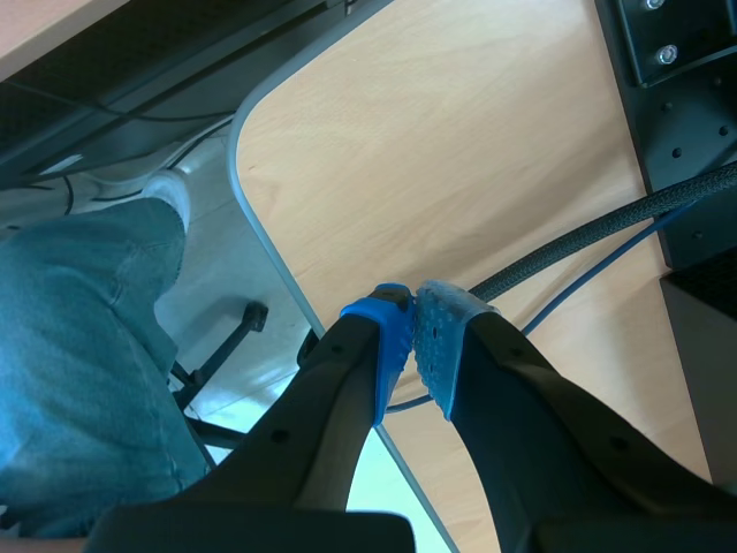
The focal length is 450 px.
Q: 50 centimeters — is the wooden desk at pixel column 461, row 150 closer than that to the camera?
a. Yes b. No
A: a. Yes
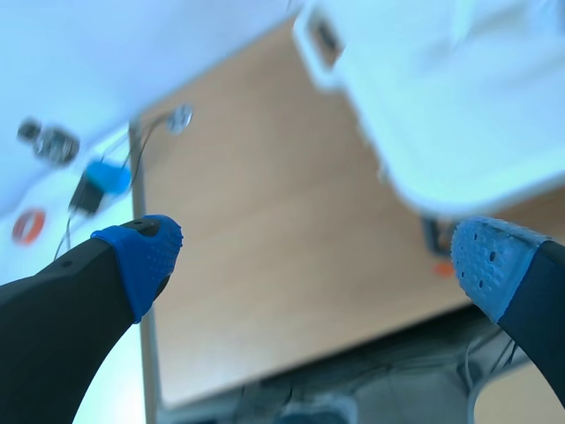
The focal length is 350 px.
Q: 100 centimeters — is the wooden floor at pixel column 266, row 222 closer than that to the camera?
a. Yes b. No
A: a. Yes
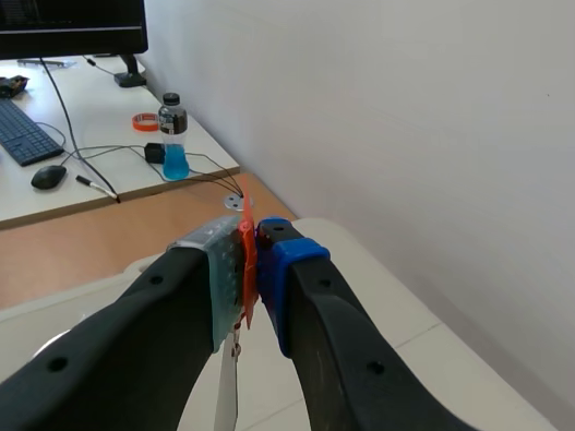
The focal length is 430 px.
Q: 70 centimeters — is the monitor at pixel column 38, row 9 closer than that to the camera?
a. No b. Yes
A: a. No
